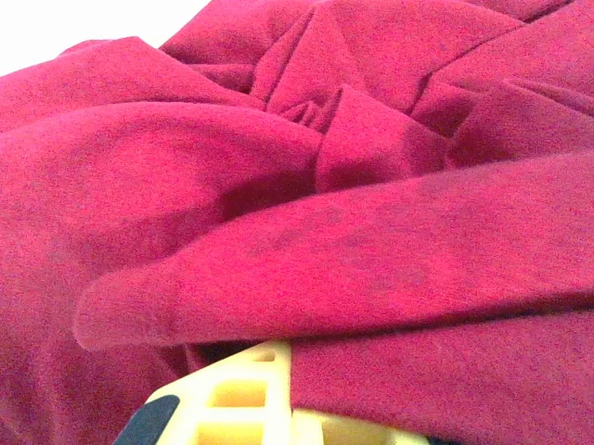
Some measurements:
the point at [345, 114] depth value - 14 cm
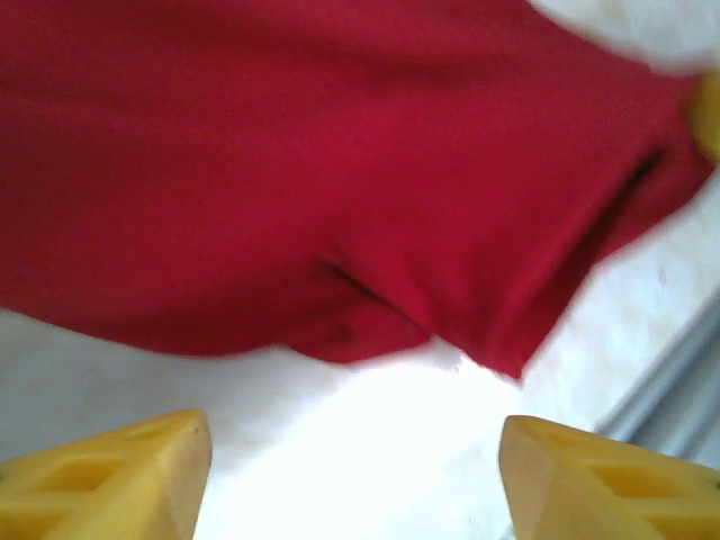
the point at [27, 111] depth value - 16 cm
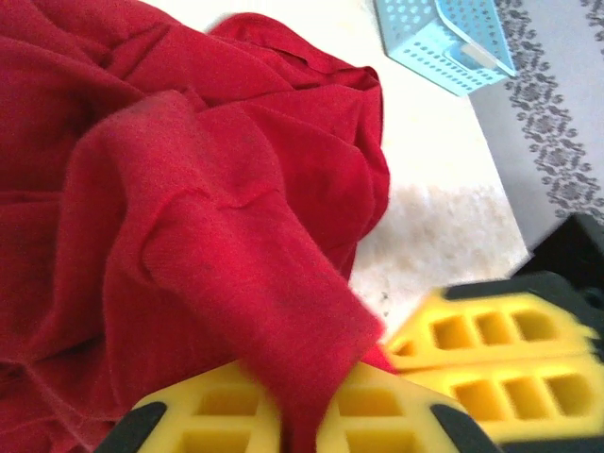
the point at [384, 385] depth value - 7 cm
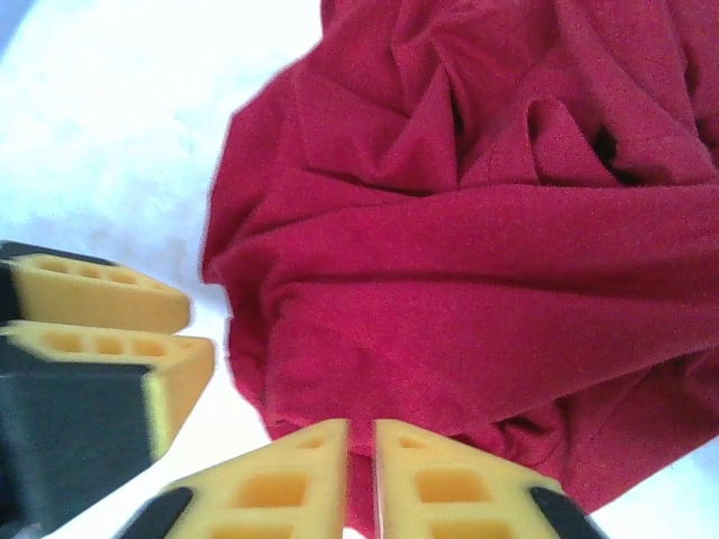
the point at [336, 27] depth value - 27 cm
